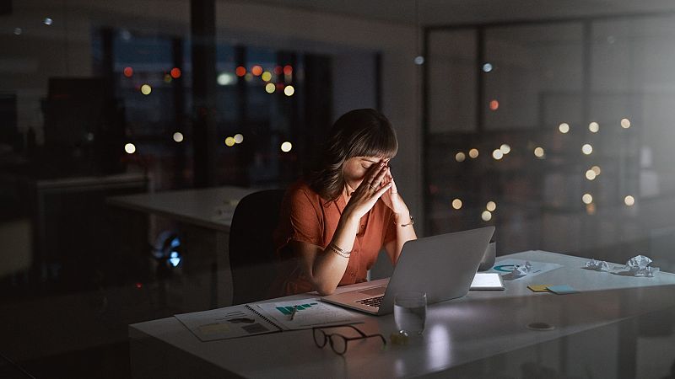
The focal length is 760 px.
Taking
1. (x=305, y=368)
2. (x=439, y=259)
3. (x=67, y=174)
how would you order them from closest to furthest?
(x=305, y=368), (x=439, y=259), (x=67, y=174)

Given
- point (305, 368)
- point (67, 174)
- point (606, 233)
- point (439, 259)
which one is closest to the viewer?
point (305, 368)

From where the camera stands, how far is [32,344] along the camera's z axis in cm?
373

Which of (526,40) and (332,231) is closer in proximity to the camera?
(332,231)

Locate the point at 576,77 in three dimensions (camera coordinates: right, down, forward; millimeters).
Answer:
(1473, -688, 4707)

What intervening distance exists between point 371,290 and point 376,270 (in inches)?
99.0

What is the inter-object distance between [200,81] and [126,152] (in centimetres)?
55

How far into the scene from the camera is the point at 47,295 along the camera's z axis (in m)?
4.04

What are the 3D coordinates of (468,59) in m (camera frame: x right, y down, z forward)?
(0.86, -0.85, 5.00)

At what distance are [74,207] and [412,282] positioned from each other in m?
2.67

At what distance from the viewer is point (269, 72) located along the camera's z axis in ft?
14.2

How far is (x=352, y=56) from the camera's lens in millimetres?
4590

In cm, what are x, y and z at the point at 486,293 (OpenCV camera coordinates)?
(39, 28, 203)

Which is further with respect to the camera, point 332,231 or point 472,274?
point 332,231

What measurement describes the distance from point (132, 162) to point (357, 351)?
9.00 feet

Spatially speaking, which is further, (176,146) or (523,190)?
(523,190)

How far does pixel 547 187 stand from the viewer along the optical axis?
4.98 metres

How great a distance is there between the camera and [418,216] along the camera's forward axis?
5.10 metres

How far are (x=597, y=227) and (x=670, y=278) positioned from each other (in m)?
2.71

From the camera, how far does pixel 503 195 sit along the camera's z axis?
5.16m

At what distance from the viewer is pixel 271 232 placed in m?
2.46

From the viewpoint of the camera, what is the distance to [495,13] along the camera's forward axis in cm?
489

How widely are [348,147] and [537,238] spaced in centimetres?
320
